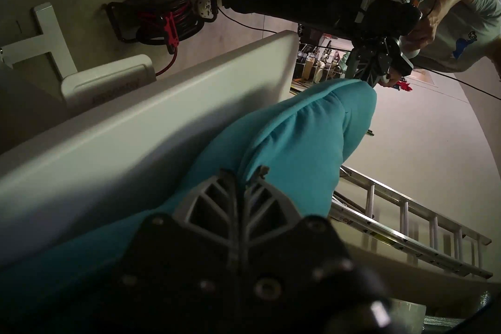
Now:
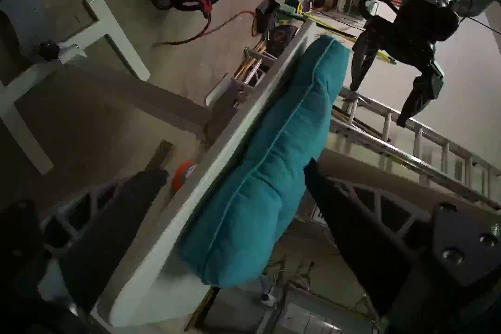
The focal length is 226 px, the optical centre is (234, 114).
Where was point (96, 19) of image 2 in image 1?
[39, 32]
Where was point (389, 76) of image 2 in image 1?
[368, 147]
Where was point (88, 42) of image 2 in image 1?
[24, 56]
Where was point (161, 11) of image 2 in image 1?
[124, 43]
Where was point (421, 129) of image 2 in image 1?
[407, 203]
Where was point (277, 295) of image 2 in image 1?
out of view
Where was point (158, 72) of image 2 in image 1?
hidden
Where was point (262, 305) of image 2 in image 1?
out of view
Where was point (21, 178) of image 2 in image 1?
out of view
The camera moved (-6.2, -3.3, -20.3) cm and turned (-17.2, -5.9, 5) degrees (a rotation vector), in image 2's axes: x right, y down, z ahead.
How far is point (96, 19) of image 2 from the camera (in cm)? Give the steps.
Match in image 1: (39, 32)
Lens distortion: too large to triangulate
Depth ~ 78.0 cm
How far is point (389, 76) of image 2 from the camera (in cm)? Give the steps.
Match in image 1: (368, 147)
Lens distortion: too large to triangulate
Depth ~ 225.8 cm
